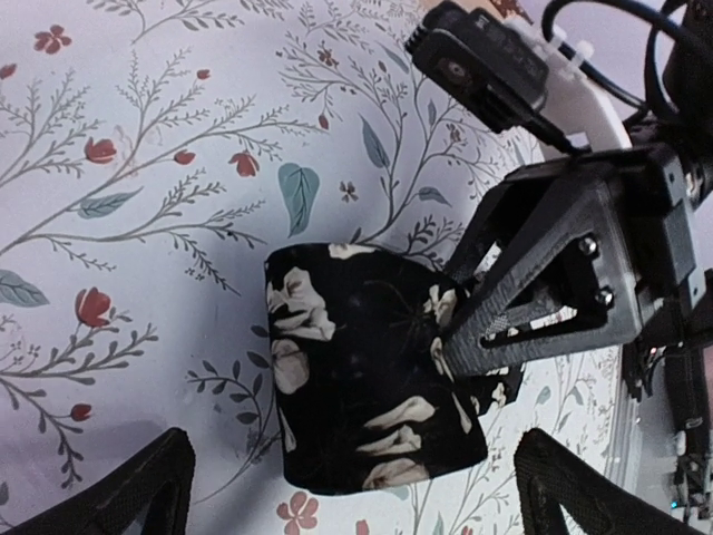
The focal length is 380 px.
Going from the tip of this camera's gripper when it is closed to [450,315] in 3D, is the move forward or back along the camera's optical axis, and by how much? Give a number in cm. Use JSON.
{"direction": "forward", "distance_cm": 3.1}

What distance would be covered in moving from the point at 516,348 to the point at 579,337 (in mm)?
25

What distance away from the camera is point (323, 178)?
0.163 metres

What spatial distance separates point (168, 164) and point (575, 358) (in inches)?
12.36

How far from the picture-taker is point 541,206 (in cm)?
11.9

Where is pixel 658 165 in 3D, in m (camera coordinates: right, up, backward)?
(0.097, 0.031, -0.091)

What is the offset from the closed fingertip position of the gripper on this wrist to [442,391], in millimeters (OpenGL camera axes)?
(24, 16, -5)

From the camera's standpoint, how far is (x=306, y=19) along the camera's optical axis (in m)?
0.195

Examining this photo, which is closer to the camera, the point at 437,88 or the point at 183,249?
the point at 183,249

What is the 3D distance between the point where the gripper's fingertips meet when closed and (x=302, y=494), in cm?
3.8

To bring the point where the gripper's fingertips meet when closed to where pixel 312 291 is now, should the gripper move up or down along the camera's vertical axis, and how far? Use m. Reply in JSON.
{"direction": "up", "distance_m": 0.044}

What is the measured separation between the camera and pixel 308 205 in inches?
6.03

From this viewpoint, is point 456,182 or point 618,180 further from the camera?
point 456,182

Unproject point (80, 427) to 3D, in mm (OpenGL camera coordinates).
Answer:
(-76, -46, -80)

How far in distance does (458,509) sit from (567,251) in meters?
0.128

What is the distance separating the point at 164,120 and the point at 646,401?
2.038ft

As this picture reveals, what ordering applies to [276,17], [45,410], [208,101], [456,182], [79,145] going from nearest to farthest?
1. [45,410]
2. [79,145]
3. [208,101]
4. [276,17]
5. [456,182]

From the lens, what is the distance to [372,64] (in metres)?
0.218

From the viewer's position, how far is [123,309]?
98 mm

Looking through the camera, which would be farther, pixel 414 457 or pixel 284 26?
pixel 284 26

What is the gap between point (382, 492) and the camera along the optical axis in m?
0.131

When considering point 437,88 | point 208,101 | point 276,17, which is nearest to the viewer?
point 208,101

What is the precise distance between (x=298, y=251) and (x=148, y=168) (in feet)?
0.210

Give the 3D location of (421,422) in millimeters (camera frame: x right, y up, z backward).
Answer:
(17, -41, -89)

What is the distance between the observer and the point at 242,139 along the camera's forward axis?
0.469 ft

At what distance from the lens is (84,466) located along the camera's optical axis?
0.076m

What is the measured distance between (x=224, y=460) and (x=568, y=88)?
0.176 m
